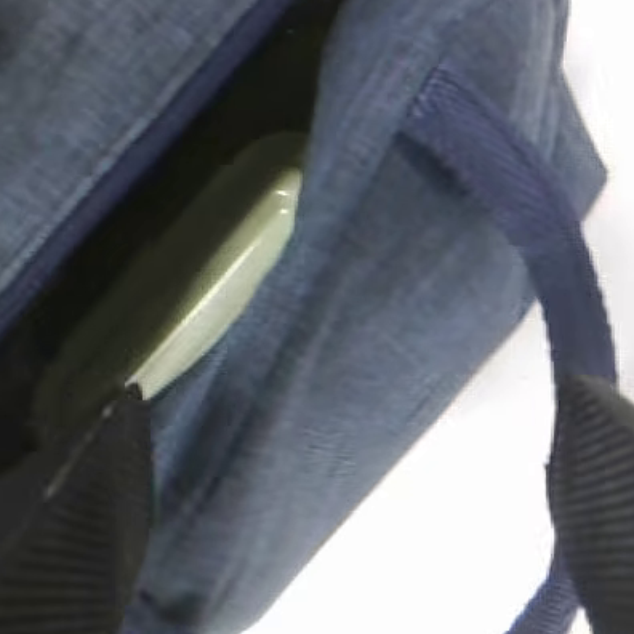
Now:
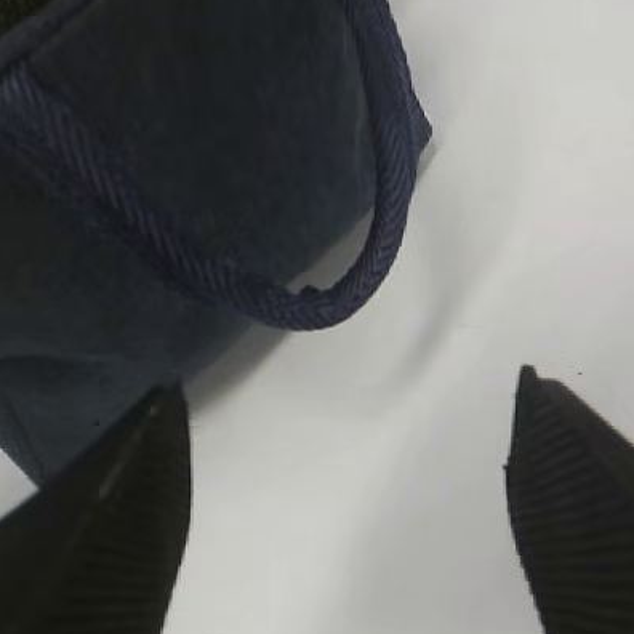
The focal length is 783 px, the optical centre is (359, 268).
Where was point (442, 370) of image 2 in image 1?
hidden
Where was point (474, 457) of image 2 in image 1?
out of view
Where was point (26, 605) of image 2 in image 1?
on the gripper
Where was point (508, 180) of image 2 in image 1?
out of view
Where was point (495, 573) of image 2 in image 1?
out of view
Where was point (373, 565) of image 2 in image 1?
out of view
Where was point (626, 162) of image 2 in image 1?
out of view
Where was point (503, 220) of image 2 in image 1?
out of view
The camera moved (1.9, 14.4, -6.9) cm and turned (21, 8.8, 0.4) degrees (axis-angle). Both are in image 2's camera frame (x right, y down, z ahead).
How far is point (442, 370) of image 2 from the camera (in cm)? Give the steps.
In image 1: hidden, so can't triangulate
Estimated depth: about 33.0 cm
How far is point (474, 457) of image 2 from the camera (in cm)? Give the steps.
In image 1: out of view, so can't triangulate
Estimated depth: about 30.8 cm
